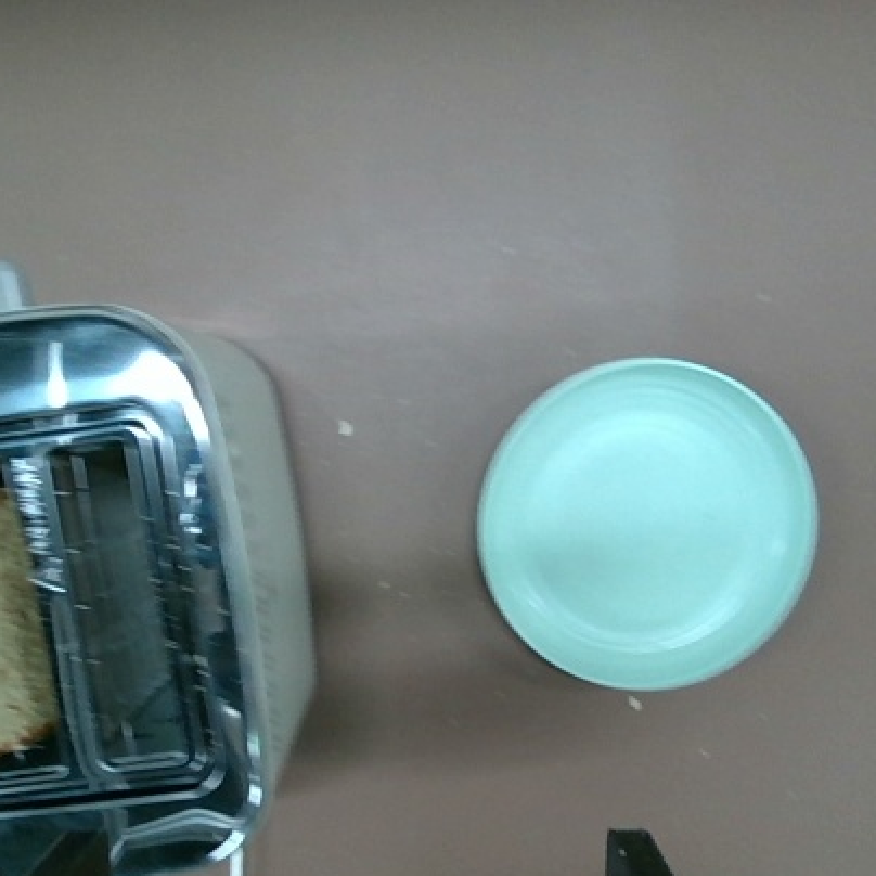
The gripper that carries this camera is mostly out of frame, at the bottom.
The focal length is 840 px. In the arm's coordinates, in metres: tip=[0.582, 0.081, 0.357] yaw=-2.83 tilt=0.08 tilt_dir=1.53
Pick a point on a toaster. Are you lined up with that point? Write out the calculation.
Toaster: pixel (246, 545)
Going straight down, the gripper lands at: (414, 532)
Offset right in the image ~ -0.067 m
Offset up in the image ~ 0.024 m
Image right, in the arm's axes = (cos(yaw), sin(yaw)) = (cos(-2.83), sin(-2.83)) = (-0.952, -0.307)
Image up, in the arm's axes = (-sin(yaw), cos(yaw)) = (0.307, -0.952)
Move = offset right * image right + offset up * image up = -0.067 * (-0.952, -0.307) + 0.024 * (0.307, -0.952) = (0.071, -0.002) m
Target = tip + move = (0.582, 0.081) + (0.071, -0.002) = (0.653, 0.079) m
Length of the move = sqrt(0.071**2 + (-0.002)**2) = 0.071 m
Lined up (within 0.02 m)? 0.071 >= 0.02, so no
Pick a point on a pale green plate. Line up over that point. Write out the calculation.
Pale green plate: pixel (647, 523)
Going straight down, the gripper lands at: (414, 532)
Offset right in the image ~ 0.144 m
Offset up in the image ~ 0.005 m
Image right, in the arm's axes = (cos(yaw), sin(yaw)) = (cos(-2.83), sin(-2.83)) = (-0.952, -0.307)
Image up, in the arm's axes = (-sin(yaw), cos(yaw)) = (0.307, -0.952)
Move = offset right * image right + offset up * image up = 0.144 * (-0.952, -0.307) + 0.005 * (0.307, -0.952) = (-0.136, -0.049) m
Target = tip + move = (0.582, 0.081) + (-0.136, -0.049) = (0.446, 0.032) m
Length of the move = sqrt((-0.136)**2 + (-0.049)**2) = 0.145 m
Lined up before moving (within 0.02 m)? 0.145 >= 0.02, so no
